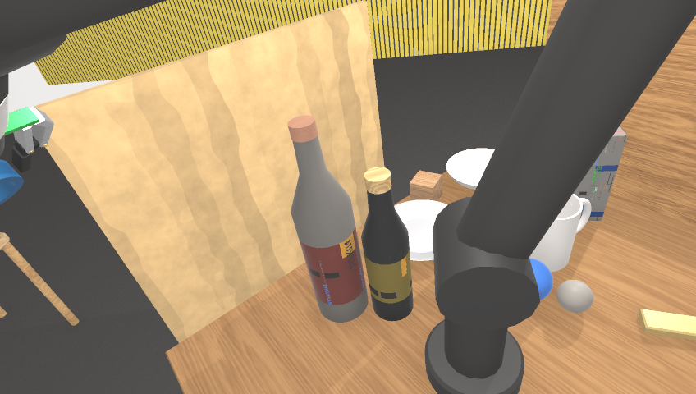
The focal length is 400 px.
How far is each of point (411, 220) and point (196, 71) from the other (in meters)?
0.517

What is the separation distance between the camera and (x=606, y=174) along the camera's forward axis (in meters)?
0.605

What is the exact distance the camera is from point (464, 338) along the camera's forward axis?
16.08 inches

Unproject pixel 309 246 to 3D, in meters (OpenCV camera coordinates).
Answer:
(-0.047, 0.061, 0.489)

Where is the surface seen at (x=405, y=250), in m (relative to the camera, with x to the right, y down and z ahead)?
(0.072, 0.067, 0.495)

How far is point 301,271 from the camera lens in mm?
665

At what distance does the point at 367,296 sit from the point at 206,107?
53.0 cm

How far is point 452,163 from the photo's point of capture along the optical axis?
815mm

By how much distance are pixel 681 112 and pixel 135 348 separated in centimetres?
171.3

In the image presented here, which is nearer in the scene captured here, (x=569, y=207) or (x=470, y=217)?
(x=470, y=217)

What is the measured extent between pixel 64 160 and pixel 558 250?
32.97 inches

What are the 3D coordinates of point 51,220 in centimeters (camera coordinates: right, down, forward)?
(-165.7, 13.1, 221.0)

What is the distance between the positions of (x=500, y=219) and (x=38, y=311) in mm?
2002

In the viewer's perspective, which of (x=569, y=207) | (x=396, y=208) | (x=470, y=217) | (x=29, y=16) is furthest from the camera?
(x=396, y=208)

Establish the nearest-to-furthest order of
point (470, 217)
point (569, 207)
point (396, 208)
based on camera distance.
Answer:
point (470, 217) → point (569, 207) → point (396, 208)

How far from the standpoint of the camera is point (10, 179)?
437 mm

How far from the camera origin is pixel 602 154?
23.10 inches

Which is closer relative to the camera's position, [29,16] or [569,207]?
[29,16]

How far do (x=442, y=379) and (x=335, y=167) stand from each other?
75.5cm

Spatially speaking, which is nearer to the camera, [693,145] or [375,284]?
[375,284]

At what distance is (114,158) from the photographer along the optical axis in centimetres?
76.3

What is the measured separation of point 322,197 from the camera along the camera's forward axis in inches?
17.92

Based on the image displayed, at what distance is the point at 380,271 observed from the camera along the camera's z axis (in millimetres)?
502
